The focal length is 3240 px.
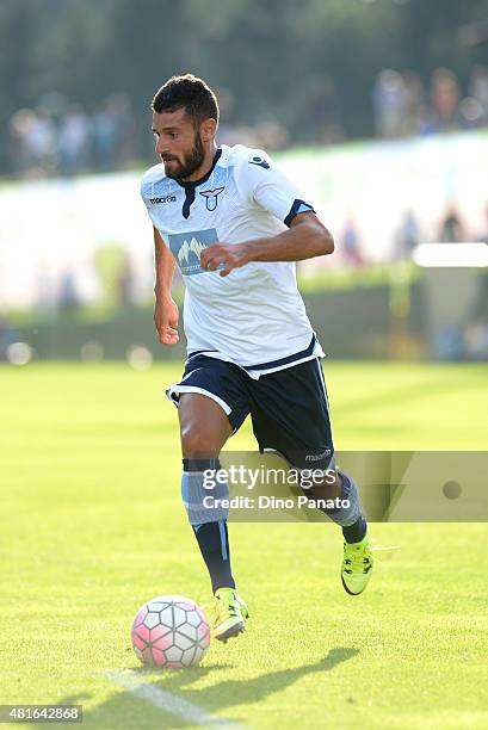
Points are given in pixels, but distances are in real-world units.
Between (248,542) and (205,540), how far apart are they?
7076mm

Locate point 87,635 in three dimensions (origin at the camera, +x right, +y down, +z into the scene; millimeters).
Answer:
(-682, 1179, 14133)

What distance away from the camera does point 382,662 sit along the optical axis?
41.9 feet

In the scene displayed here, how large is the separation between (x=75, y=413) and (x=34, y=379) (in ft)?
59.3

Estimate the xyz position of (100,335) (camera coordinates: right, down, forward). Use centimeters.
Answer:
(-348, -71, 7869)

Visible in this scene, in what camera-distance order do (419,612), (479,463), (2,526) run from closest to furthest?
1. (419,612)
2. (2,526)
3. (479,463)

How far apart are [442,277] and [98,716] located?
2205 inches

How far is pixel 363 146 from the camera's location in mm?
76312

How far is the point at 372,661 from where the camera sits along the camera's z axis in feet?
42.1

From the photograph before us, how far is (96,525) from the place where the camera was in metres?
22.3

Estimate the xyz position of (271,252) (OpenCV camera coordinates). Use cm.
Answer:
(11, -46, 1316)

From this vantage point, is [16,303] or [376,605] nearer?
[376,605]

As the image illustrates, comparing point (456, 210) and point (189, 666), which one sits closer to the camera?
point (189, 666)

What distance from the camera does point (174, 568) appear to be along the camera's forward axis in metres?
18.4

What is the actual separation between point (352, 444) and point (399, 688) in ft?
70.9

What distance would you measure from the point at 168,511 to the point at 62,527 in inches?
76.2

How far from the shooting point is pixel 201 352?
1454 centimetres

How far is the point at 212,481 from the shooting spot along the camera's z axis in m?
13.6

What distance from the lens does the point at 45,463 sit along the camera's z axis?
101 feet

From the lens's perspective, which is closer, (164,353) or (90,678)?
(90,678)

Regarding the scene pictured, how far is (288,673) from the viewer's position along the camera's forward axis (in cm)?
1247

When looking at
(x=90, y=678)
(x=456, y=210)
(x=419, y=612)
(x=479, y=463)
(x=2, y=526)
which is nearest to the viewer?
(x=90, y=678)

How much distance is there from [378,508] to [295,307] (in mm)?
4211
